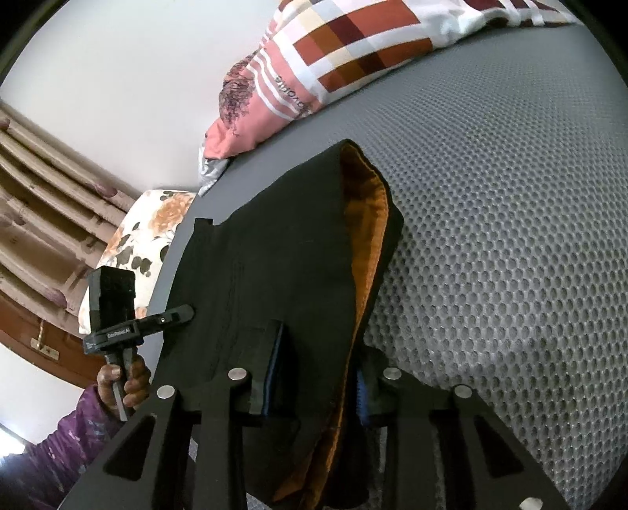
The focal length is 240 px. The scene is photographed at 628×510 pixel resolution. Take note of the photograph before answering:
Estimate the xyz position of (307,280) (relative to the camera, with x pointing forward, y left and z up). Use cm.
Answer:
(12.8, 0.2, -0.7)

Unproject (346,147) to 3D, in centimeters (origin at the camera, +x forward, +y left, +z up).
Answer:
(12.3, -1.9, 6.7)

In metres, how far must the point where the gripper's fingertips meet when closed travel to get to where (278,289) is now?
0.035

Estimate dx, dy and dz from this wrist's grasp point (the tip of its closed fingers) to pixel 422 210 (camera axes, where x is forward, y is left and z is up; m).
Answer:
(0.005, -0.066, 0.071)

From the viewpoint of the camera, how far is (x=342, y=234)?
0.119 m

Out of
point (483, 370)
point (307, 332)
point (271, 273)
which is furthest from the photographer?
point (271, 273)

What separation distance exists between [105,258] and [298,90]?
0.815 m

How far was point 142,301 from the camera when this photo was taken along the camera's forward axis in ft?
1.850

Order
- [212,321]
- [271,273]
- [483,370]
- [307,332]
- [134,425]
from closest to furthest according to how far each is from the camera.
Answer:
[134,425], [483,370], [307,332], [271,273], [212,321]

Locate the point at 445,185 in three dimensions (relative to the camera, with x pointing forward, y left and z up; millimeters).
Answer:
(128, -83, 50)

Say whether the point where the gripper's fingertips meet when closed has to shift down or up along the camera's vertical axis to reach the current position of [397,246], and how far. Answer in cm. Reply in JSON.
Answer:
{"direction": "up", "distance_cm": 4.8}

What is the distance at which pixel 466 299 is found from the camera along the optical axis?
0.317ft

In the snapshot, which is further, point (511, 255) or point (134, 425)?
point (511, 255)

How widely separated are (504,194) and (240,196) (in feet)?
1.166

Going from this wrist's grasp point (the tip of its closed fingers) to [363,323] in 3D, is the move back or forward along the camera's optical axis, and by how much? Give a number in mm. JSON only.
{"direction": "back", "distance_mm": 25}

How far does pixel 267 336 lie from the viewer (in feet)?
0.328

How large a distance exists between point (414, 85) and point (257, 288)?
26.1 cm

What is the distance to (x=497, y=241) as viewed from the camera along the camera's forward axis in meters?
0.095

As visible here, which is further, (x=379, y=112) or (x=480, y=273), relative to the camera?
(x=379, y=112)

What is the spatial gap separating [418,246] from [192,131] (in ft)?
2.392

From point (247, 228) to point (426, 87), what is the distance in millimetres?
230

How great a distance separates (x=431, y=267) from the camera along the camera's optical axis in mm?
116

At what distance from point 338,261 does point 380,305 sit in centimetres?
3.7

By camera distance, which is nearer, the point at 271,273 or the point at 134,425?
the point at 134,425

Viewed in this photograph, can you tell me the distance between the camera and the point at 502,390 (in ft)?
0.221

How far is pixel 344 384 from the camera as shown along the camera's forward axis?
9.3cm

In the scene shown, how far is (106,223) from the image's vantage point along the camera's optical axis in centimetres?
76.7
